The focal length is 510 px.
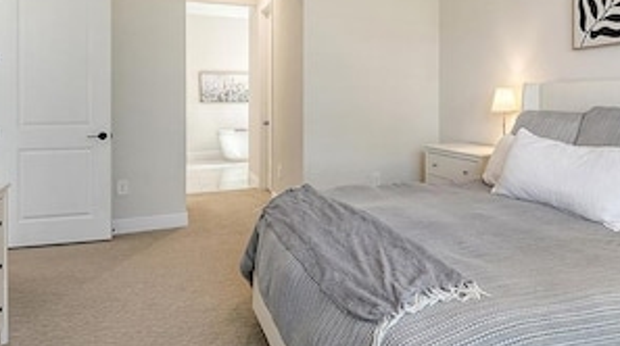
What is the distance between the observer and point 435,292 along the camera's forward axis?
4.30 ft

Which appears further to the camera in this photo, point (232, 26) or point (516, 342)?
point (232, 26)

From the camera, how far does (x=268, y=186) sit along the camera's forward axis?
6216 mm

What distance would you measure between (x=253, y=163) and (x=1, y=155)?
3.11 meters

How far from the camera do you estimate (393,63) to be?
4.57 m

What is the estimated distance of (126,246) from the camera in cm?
435

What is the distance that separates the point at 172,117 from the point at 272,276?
295cm

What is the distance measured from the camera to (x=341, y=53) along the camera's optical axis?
4.42 metres

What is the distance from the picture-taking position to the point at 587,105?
2.81 meters

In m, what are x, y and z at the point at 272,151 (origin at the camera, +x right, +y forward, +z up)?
(-0.35, 5.93, 0.27)

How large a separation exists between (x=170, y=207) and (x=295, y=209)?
269cm

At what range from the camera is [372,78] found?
14.9 feet

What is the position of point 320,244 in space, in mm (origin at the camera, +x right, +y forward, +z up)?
(60, 1922, -250)

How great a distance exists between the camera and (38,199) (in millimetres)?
4399

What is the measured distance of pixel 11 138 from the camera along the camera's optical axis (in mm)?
4289

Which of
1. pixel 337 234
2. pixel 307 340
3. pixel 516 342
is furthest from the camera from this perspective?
pixel 337 234

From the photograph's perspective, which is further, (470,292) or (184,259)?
(184,259)

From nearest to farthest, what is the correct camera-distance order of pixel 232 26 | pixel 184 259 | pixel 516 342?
1. pixel 516 342
2. pixel 184 259
3. pixel 232 26

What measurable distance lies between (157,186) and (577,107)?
3520 mm

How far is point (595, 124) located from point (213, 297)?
2.35m

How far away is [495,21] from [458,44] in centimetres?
57

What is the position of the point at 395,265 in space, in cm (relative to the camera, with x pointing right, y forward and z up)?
(27, 155, -27)

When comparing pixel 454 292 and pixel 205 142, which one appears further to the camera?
pixel 205 142
